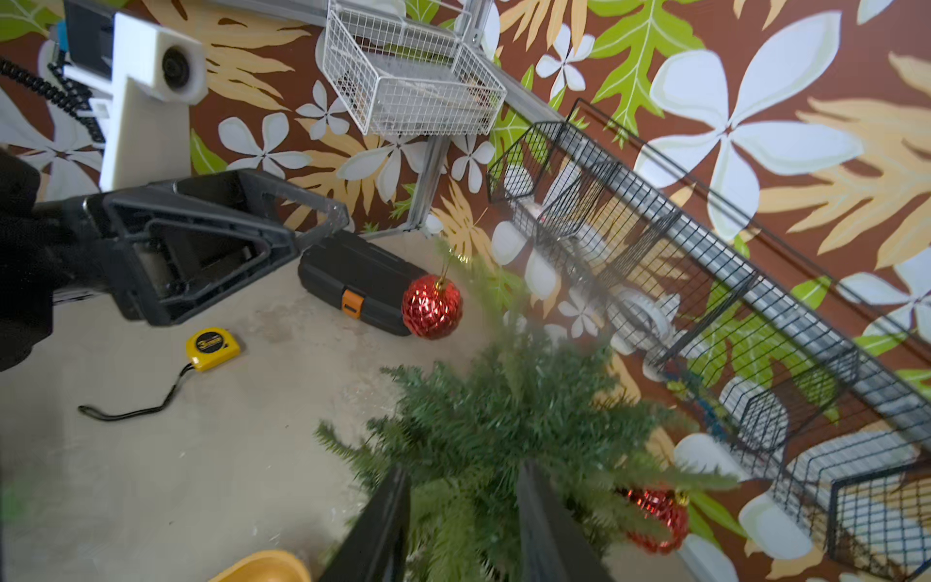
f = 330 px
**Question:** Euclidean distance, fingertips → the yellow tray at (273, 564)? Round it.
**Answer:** 39 centimeters

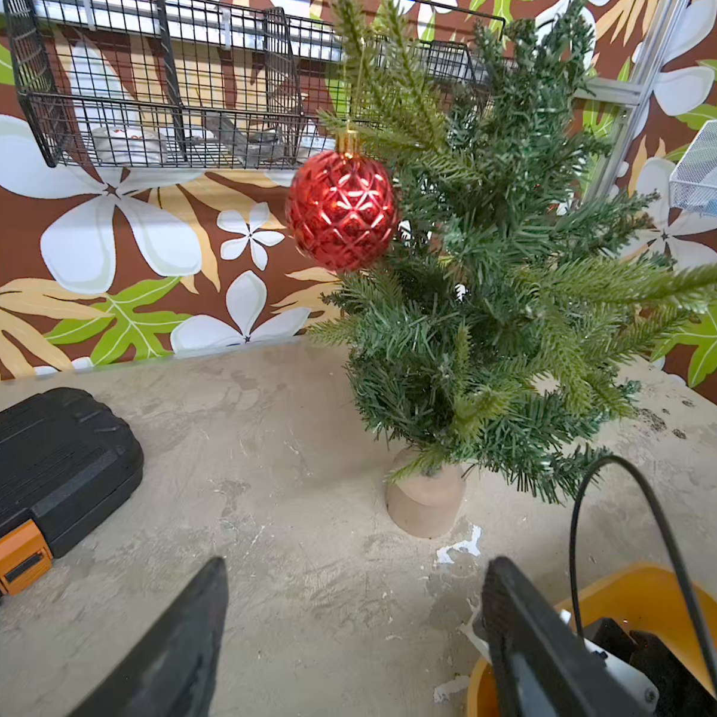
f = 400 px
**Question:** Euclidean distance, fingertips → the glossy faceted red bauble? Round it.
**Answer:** 15 centimeters

